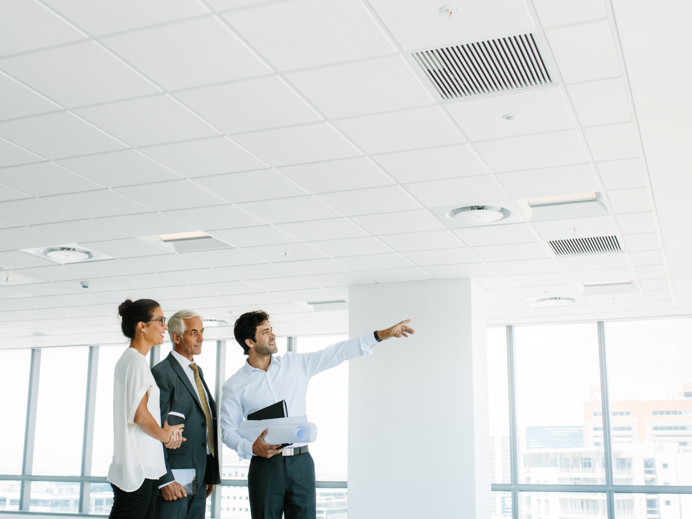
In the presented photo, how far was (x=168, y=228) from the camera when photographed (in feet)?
21.3

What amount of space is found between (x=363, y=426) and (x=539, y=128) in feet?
15.8

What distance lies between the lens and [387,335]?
3.69 metres

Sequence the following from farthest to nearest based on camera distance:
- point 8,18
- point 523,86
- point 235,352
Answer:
point 235,352, point 523,86, point 8,18

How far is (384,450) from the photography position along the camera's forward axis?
8270 mm

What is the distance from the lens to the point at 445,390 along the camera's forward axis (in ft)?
26.9

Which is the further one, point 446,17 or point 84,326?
point 84,326

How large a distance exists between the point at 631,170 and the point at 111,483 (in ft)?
12.7

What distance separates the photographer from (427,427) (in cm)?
817

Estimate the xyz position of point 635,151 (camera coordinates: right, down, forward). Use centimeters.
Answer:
(183, -68, 485)

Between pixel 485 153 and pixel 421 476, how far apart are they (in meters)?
4.37

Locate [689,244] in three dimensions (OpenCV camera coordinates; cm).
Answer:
(309, -13, 691)

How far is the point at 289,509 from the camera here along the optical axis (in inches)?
135

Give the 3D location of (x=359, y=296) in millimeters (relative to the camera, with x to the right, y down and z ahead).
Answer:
(152, 433, 8747)

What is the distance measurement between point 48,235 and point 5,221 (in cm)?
46

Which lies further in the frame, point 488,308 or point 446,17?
point 488,308

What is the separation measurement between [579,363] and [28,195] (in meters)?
7.97

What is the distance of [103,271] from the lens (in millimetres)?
8105

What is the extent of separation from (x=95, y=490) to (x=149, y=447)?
11.0 metres

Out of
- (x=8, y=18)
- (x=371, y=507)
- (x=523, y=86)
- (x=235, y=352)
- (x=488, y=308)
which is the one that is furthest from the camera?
(x=235, y=352)

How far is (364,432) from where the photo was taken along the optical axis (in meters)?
8.42

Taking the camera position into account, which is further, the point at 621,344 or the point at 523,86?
the point at 621,344

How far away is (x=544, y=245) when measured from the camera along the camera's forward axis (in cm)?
706
